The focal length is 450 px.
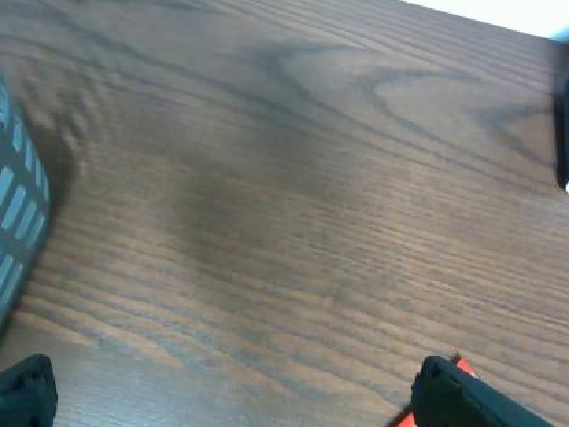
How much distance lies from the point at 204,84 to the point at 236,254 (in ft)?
0.472

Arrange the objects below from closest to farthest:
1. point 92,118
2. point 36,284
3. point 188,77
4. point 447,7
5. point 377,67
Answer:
point 36,284 → point 92,118 → point 188,77 → point 377,67 → point 447,7

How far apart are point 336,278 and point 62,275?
0.195 meters

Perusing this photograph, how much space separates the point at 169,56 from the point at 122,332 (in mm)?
223

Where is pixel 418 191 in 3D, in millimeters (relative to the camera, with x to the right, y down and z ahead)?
(105, -17, 368)

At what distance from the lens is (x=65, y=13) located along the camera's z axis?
356mm

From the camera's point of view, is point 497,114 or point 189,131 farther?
point 497,114

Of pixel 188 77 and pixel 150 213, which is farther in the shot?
pixel 188 77

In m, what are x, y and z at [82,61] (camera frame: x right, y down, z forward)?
(-0.163, -0.124, 0.346)

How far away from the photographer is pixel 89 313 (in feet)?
0.947

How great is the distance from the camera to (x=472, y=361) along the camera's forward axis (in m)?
0.333

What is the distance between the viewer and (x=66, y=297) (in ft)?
0.948

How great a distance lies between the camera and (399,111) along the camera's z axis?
0.388m

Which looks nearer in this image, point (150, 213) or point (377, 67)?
point (150, 213)

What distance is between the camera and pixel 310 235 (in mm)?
338

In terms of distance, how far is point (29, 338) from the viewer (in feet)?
0.906

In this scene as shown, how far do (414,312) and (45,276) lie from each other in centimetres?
26.4

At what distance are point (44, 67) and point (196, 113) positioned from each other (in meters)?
0.128

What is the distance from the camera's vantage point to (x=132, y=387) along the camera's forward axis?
0.281 metres

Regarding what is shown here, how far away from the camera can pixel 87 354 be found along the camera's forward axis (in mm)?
281

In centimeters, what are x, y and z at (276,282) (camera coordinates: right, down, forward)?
(-0.7, 4.9, 32.2)

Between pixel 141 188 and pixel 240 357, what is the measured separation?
14.1 cm

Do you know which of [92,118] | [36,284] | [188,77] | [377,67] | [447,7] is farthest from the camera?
[447,7]
